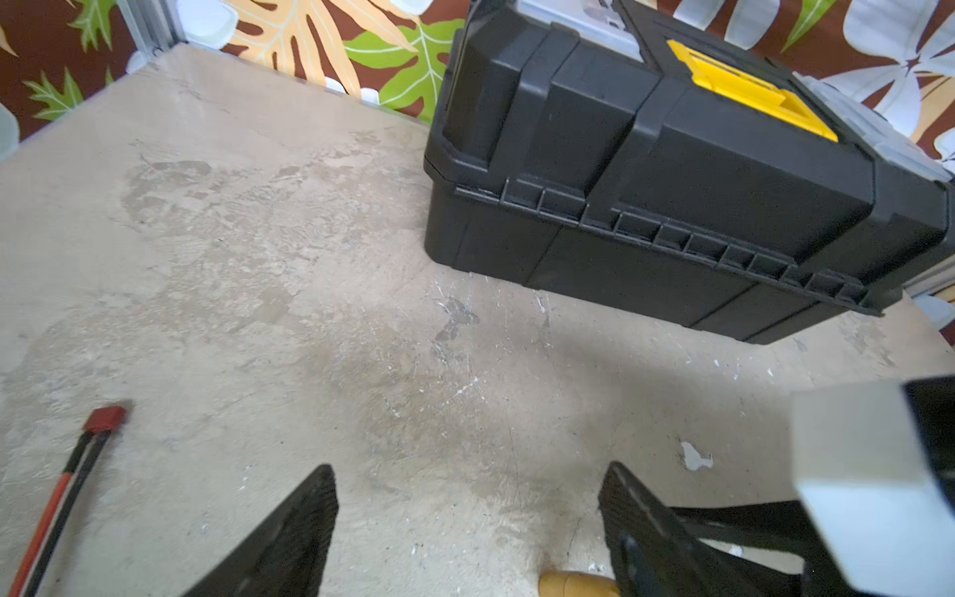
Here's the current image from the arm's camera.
Which way is the toolbox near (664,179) from the gripper, left or right?
Answer: right
How far does the hand have to reach forward to get level with the toolbox in cm?
Answer: roughly 16.4 cm
